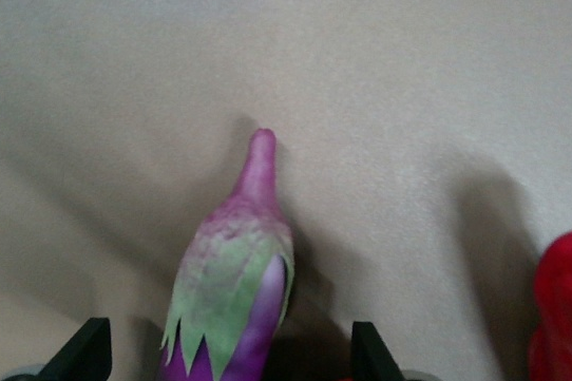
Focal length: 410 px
Input: If this image were a map with north pointing down, which of the purple eggplant or the red chili pepper at (560, 354) would lie further north?
Output: the red chili pepper
Input: If this image were projected onto a thin screen and watched from in front of the screen, would the purple eggplant appear to the right or left of the red chili pepper at (560, 354)?
Output: left
